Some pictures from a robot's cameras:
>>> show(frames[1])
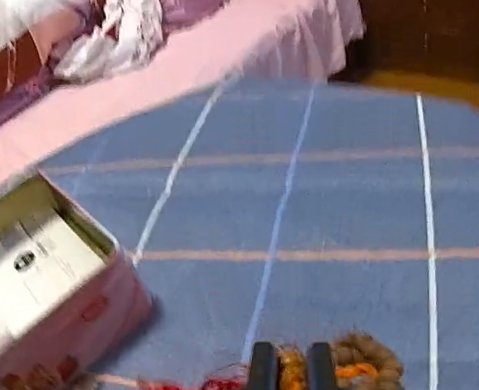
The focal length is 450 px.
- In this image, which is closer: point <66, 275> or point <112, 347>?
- Point <112, 347>.
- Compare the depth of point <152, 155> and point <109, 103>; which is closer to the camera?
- Point <152, 155>.
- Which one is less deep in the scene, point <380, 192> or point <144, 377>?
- Point <144, 377>.
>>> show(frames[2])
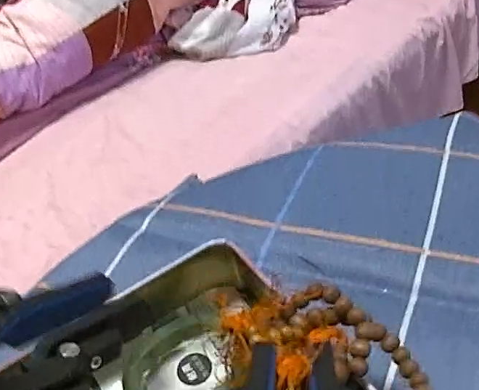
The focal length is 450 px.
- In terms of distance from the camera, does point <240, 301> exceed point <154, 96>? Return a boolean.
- False
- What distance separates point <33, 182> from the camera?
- 0.710 meters.
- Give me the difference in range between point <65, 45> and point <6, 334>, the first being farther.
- 0.674 meters.
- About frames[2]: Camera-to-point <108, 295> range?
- 0.191 meters.
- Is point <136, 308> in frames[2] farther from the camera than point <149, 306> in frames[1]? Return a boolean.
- False
